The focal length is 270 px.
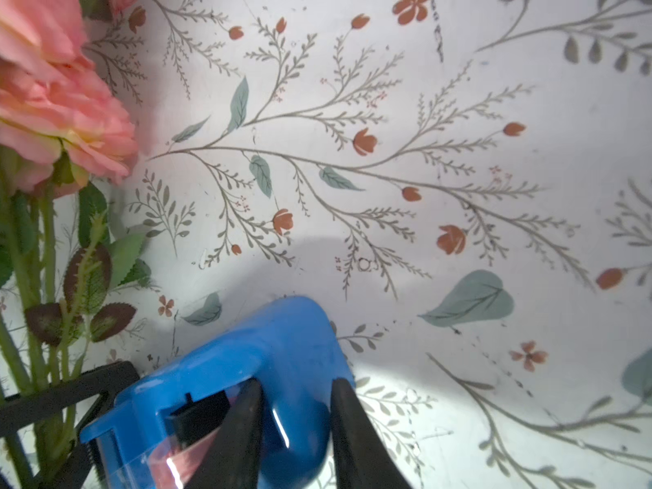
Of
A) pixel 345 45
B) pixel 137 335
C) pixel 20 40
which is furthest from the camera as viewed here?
pixel 137 335

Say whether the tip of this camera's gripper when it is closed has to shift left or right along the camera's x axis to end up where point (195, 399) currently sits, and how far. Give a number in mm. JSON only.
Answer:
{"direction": "left", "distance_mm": 36}

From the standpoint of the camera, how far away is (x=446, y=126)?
125 millimetres

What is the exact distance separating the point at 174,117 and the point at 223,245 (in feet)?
0.27

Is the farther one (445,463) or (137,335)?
(137,335)

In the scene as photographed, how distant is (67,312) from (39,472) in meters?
0.06

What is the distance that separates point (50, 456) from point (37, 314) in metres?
0.06

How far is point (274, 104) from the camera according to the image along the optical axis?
14.3cm

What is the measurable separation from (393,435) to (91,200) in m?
0.20

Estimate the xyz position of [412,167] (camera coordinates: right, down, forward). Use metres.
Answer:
(0.038, -0.032, 0.127)

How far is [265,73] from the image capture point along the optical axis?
0.14 metres

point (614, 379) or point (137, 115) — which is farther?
point (137, 115)

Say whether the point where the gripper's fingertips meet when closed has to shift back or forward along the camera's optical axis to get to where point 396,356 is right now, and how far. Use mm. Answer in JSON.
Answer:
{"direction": "forward", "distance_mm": 31}

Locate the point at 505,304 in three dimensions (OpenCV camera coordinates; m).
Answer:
(0.071, 0.022, 0.118)

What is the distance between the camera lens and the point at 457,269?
0.12m

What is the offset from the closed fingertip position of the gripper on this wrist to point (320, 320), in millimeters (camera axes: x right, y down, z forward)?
(7, -16, 33)

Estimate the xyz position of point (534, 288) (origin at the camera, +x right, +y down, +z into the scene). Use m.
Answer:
(0.080, 0.016, 0.117)

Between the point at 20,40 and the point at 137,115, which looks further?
the point at 137,115

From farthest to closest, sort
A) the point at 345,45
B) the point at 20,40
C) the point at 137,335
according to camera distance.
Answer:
1. the point at 137,335
2. the point at 345,45
3. the point at 20,40

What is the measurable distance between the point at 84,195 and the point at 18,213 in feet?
0.11

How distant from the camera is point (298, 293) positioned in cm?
13.8

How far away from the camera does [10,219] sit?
0.368 ft

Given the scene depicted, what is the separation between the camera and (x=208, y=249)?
15.1 cm

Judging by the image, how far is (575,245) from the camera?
114 mm

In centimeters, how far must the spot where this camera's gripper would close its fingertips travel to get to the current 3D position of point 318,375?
1.2

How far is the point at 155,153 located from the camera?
0.16 meters
